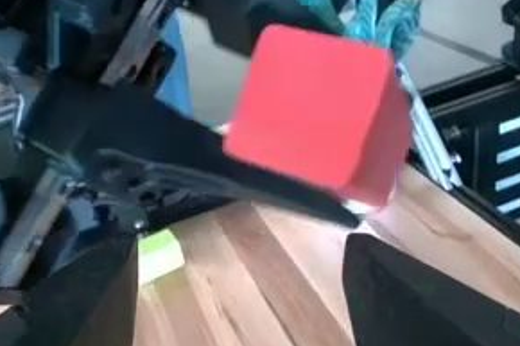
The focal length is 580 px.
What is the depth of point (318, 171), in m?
0.117
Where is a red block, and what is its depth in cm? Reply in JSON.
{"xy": [320, 128], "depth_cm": 11.9}
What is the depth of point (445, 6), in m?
3.271
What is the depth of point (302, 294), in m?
0.524
